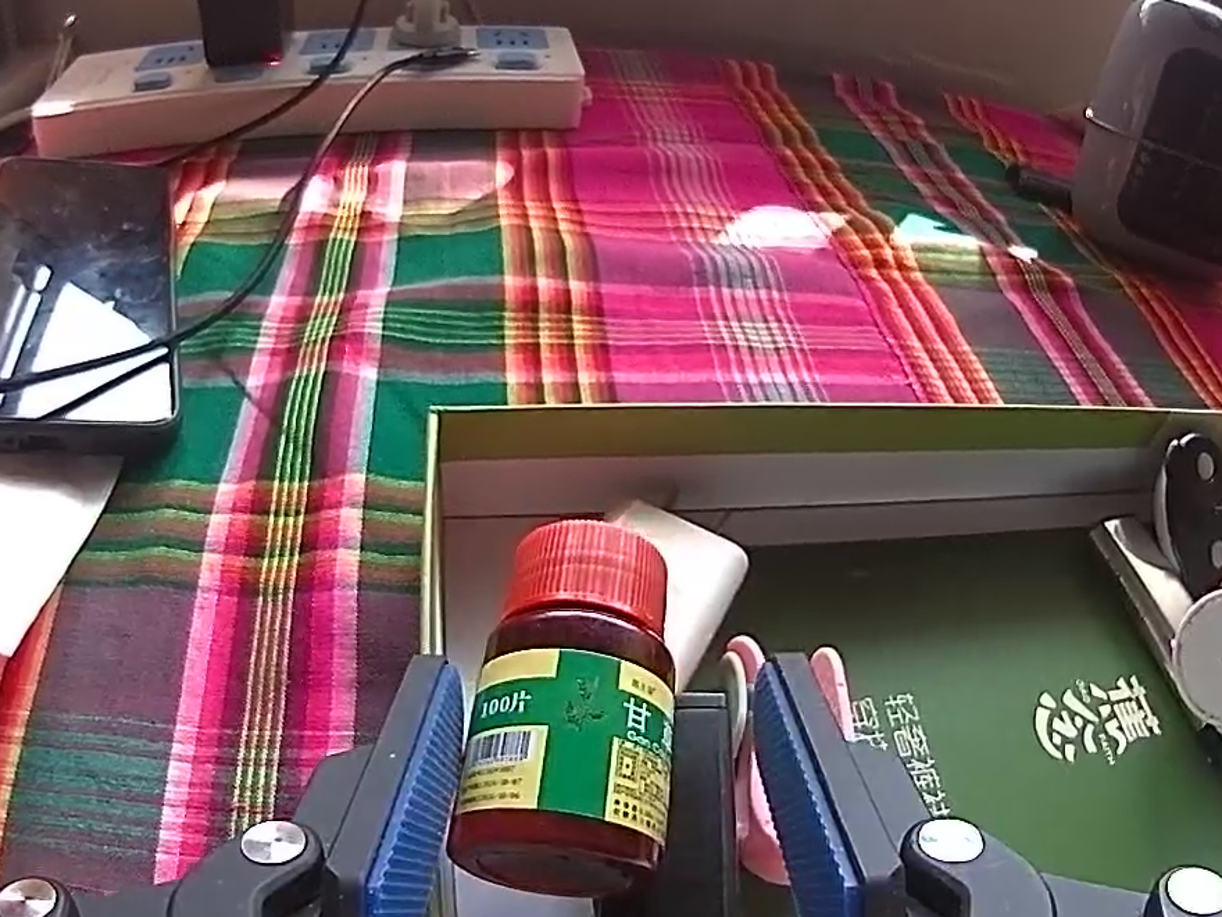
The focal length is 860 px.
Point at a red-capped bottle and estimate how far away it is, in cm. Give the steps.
Location: (570, 714)
Edges: (474, 691), (675, 726)
Span in pixels = √((675 - 474)² + (726 - 691)²) = 204 px
Actual span ≈ 3.0 cm
Depth = focal length × actual span / span in pixels = 860 × 3.0 / 204 = 12.6 cm
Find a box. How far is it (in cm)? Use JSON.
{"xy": [825, 435], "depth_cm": 19.5}
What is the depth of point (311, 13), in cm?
44.5
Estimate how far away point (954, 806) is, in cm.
15.9
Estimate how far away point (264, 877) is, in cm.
7.1
